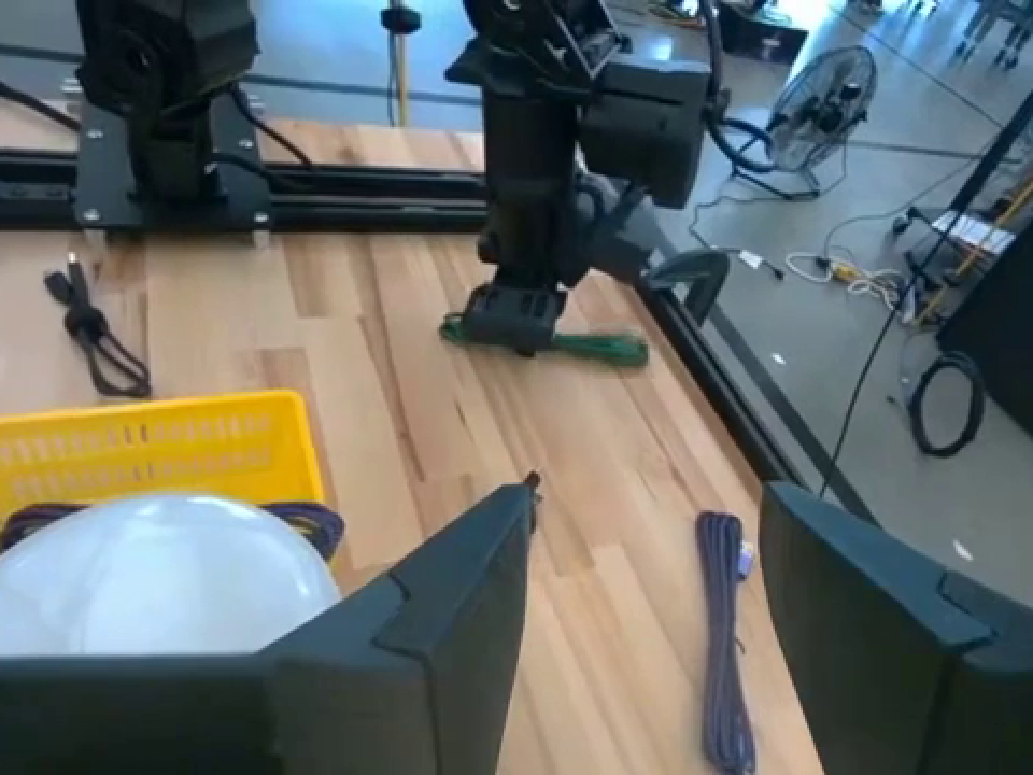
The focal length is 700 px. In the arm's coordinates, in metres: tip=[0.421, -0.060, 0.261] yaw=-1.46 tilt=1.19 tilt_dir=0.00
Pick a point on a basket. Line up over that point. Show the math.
Basket: at (224, 444)
Spot straight below the gripper: below the picture
Error right in the picture ≈ -0.147 m
Error up in the picture ≈ 0.187 m
Picture right, in the arm's axes = (cos(yaw), sin(yaw)) = (cos(-1.46), sin(-1.46)) = (0.111, -0.994)
Picture up, in the arm's axes = (-sin(yaw), cos(yaw)) = (0.994, 0.111)
Move = error right × picture right + error up × picture up = -0.147 × (0.111, -0.994) + 0.187 × (0.994, 0.111) = (0.170, 0.167) m
New position = tip + move = (0.421, -0.060) + (0.170, 0.167) = (0.591, 0.107) m
Length of the move = √(0.170² + 0.167²) = 0.238 m
Already lined up (within 0.02 m)? 0.238 ≥ 0.02, so no
